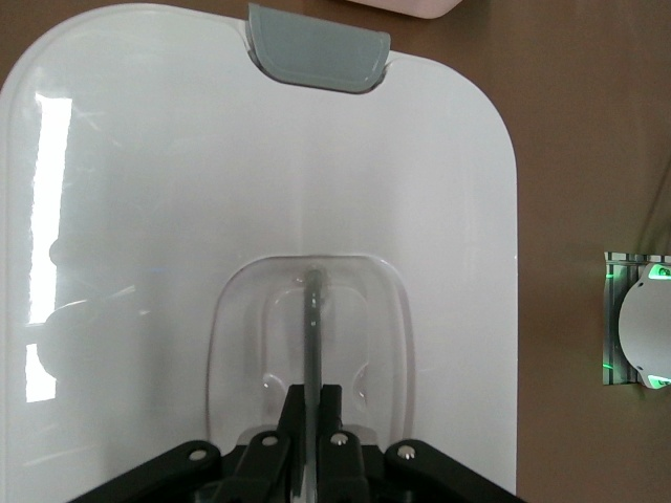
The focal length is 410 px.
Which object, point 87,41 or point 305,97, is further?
point 305,97

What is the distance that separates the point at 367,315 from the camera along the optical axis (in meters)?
0.198

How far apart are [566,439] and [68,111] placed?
64.9cm

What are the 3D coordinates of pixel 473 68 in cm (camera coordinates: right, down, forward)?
(17.1, -23.8, 51.2)

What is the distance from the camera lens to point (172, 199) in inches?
6.79

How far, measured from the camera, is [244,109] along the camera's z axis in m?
0.182

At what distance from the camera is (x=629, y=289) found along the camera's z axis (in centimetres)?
60.4

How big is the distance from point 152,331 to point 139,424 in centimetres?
3.7

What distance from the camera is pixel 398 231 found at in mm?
197

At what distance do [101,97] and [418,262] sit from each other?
0.154 metres

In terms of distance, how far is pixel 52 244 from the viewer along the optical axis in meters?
0.150

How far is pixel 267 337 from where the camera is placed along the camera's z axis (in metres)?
0.184

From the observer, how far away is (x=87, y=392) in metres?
0.153

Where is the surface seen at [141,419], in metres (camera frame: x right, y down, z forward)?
(-0.079, 0.065, 0.161)

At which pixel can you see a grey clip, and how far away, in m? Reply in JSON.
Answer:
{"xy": [319, 50], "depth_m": 0.188}

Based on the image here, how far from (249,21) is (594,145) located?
582 mm

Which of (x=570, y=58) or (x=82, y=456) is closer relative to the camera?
(x=82, y=456)

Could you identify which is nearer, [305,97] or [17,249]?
[17,249]
